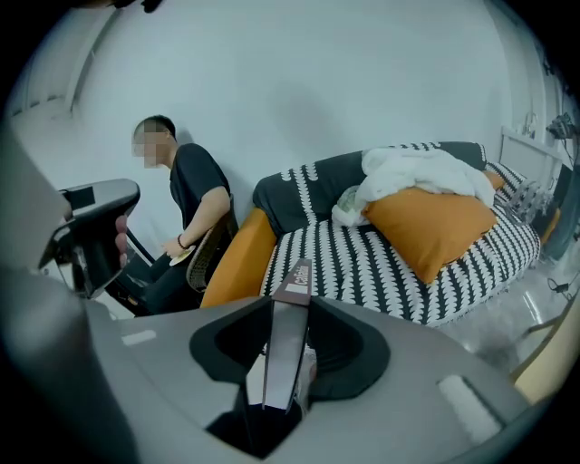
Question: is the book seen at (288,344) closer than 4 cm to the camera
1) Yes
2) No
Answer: 2)

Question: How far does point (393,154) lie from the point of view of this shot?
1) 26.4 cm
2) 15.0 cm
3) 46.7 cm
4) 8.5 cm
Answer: 3)

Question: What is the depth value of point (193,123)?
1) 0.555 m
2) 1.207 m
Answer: 1)

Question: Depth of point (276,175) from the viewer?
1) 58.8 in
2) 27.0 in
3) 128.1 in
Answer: 2)

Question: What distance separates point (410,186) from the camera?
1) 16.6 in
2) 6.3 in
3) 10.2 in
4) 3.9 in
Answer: 1)

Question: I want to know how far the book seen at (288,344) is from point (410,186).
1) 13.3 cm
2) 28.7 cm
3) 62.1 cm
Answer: 3)

